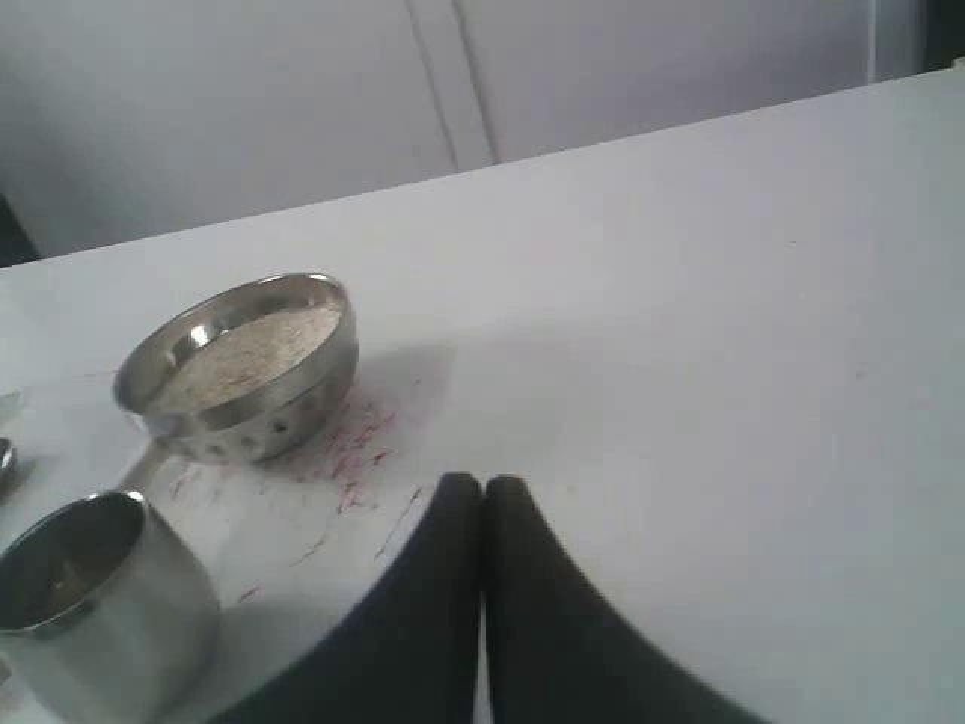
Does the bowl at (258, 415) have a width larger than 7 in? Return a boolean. False
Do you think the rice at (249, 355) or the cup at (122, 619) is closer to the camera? The cup
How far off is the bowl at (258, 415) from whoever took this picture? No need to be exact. 39 cm
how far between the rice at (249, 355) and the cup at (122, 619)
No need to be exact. 19 cm
